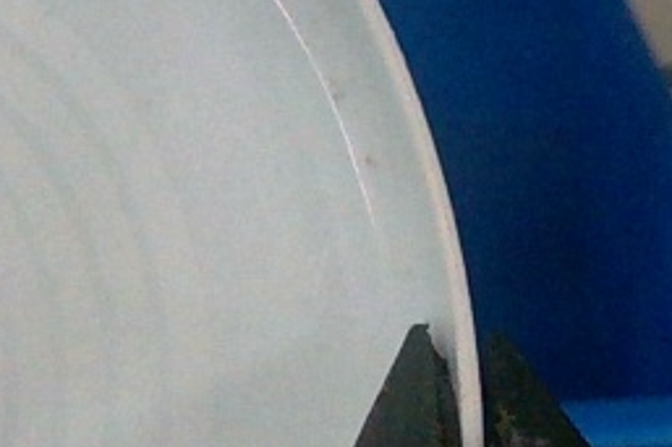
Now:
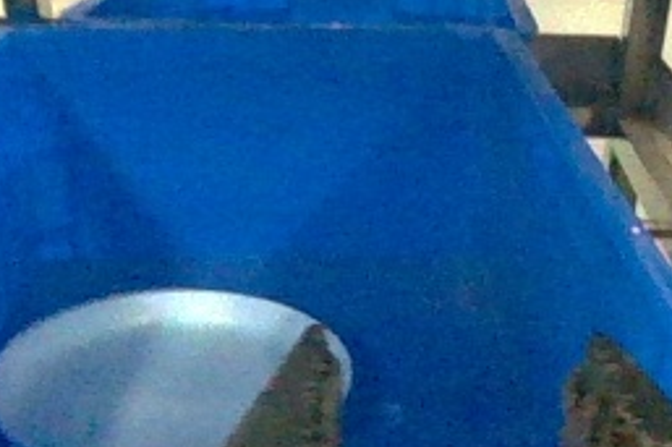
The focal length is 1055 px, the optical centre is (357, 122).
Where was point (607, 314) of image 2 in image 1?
[649, 202]
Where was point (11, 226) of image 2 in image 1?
hidden
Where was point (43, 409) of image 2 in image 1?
hidden
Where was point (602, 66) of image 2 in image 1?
out of view
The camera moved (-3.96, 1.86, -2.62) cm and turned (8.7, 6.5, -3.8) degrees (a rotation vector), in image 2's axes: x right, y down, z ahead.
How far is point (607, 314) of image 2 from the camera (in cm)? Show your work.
In image 1: (649, 202)
Lens distortion: small
With the camera's turn undone = (649, 202) rotated by (-8.7, -6.5, 3.8) degrees = (518, 378)
Shift in x = 518 - 607 = -89 px
Pixels from centre = 518 - 357 = 161 px
Depth = (focal length · move right - pixels from centre · move ahead) / shift = (1055 · (-3.96) - 161 · (-2.62)) / (-89) = (-4177.8 - (-421.82)) / (-89) = -3755.98 / (-89) = 42.2 cm
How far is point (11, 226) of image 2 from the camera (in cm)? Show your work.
In image 1: hidden, so can't triangulate
Depth by eye ≈ 63.8 cm
